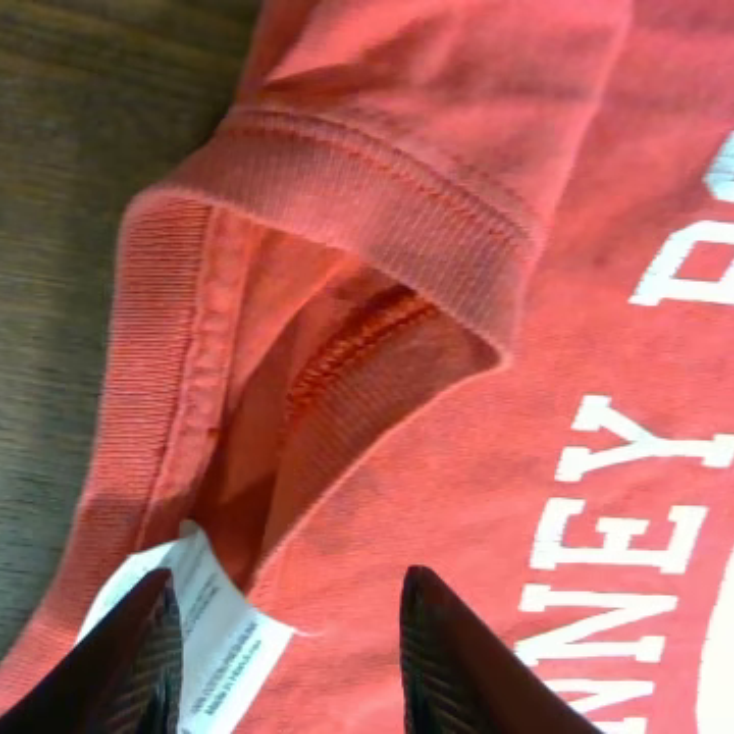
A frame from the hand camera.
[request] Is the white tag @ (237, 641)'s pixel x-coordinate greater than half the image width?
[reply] no
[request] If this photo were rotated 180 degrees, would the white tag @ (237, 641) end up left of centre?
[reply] no
